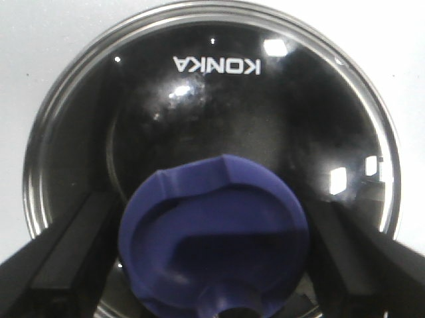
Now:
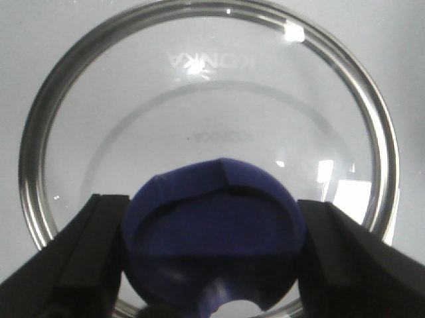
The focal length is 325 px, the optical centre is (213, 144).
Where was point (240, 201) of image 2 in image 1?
moved
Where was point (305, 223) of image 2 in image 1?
on the gripper
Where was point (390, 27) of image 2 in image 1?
[31, 101]
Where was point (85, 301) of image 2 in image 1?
on the gripper
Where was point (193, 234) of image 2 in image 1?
moved
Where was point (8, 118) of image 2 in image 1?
out of view
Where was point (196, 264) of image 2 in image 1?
moved
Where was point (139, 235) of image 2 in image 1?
on the gripper
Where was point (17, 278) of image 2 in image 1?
on the gripper
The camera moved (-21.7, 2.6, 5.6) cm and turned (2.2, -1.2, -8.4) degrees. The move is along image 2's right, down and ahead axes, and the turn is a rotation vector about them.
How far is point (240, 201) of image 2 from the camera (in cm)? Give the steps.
Same point in image 1: it moved, so can't triangulate
Depth by eye ≈ 8.6 cm
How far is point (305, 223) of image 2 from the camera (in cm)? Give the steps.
Same point in image 1: it moves with the camera, so can't triangulate
Depth by eye ≈ 9.6 cm
